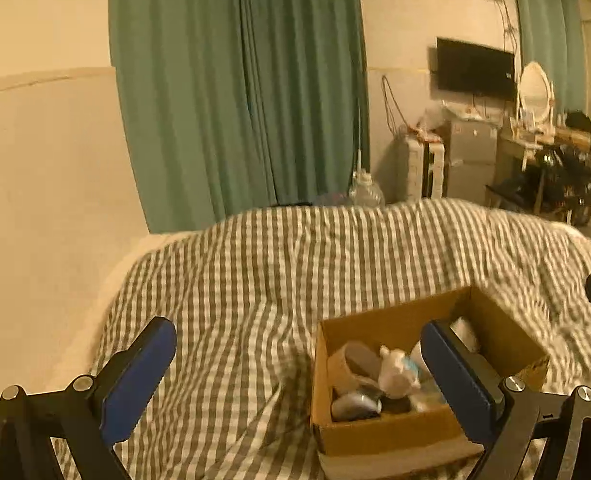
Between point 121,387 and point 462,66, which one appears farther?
point 462,66

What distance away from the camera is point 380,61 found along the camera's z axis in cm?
195.7

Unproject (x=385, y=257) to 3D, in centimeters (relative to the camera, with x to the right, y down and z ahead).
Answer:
(15.9, 3.2, 51.8)

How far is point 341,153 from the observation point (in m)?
2.376

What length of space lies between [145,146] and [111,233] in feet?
1.295

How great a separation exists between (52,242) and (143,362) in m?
0.627

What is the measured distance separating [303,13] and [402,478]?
259.9 cm

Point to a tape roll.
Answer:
[350,363]

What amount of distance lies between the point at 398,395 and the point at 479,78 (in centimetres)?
248.2

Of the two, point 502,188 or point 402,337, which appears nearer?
point 402,337

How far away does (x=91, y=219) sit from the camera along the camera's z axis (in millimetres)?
629

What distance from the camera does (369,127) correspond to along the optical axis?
2.204 metres

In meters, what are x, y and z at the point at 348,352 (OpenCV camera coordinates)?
(0.069, 0.145, 0.365)

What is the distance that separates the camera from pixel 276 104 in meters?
2.230

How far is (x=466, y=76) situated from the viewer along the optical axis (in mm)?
1813

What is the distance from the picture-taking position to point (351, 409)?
285 millimetres

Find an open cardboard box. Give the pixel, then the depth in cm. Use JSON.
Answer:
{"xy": [406, 435], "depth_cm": 17.8}

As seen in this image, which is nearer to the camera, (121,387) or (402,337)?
(121,387)

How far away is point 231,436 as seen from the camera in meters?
0.251
